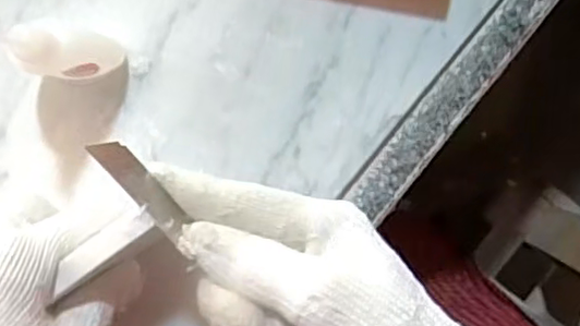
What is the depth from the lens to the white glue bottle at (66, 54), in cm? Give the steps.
Edge pixels: (5, 43), (125, 60)
Real span across the view: about 5.6 cm
Apparent span = sqrt((125 - 5)^2 + (60 - 43)^2) = 121 px
Focal length: about 670 px
Depth = focal length * real span / apparent span = 670 * 5.6 / 121 = 31.0 cm
